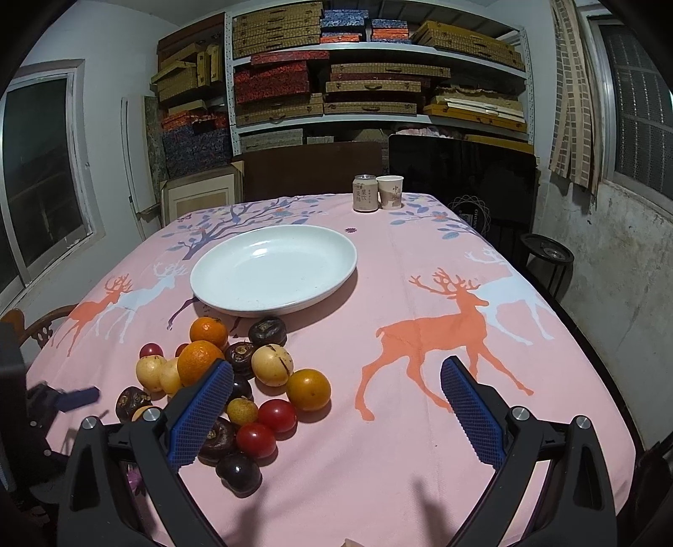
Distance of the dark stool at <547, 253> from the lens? 106.0 cm
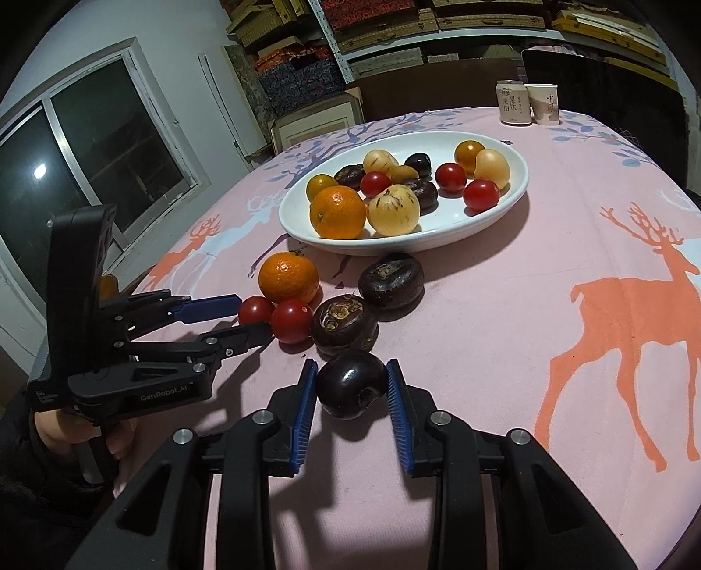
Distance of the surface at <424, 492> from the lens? 9.2 cm
